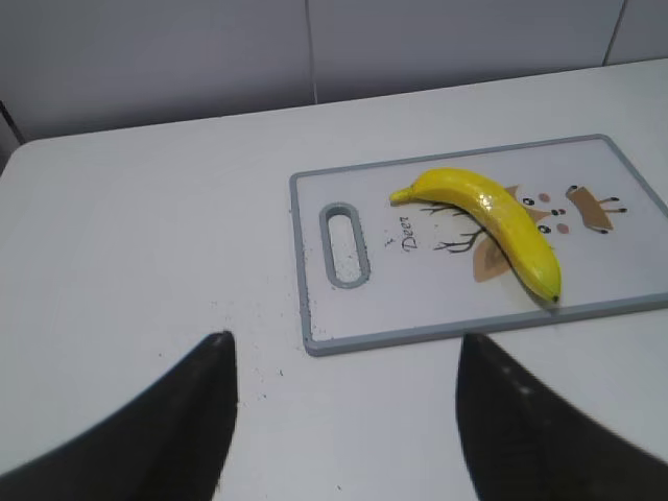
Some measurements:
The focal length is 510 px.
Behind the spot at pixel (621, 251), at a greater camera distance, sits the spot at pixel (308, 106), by twenty-two centimetres.
